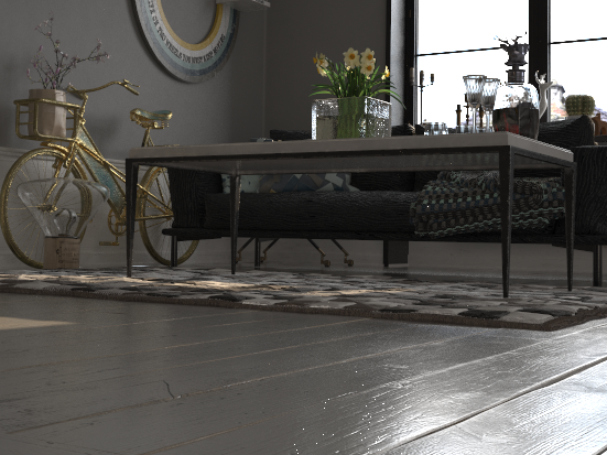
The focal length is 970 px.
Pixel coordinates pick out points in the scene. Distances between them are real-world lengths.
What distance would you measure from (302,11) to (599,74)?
104 feet

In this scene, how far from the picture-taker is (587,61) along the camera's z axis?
3638 centimetres

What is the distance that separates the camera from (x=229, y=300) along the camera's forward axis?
2585 mm

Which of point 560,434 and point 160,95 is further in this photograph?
point 160,95

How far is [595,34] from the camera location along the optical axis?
36.3m

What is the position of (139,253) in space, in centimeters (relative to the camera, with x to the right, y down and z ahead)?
(-95, 15, 561)

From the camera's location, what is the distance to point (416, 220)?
14.2 feet

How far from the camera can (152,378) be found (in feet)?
4.23

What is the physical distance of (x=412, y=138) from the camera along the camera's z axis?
9.94 feet

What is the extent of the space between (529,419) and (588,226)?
3113 mm

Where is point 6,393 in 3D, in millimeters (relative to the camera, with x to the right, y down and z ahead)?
(-355, 198, 1151)

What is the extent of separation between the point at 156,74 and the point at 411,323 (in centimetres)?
385

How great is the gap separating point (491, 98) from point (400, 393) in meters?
2.27

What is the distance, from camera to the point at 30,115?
4.66 m

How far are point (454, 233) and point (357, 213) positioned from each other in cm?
50

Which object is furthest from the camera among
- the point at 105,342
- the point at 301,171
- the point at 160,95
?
the point at 160,95

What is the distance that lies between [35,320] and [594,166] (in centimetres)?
267

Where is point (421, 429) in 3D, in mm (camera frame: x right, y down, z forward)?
(118, 203, 1001)

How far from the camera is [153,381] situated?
1.26 meters

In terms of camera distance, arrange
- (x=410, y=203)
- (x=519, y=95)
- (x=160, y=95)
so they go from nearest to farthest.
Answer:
1. (x=519, y=95)
2. (x=410, y=203)
3. (x=160, y=95)

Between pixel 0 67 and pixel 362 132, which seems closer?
pixel 362 132

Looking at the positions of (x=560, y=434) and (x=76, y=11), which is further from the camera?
(x=76, y=11)

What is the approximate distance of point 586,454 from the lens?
2.99ft
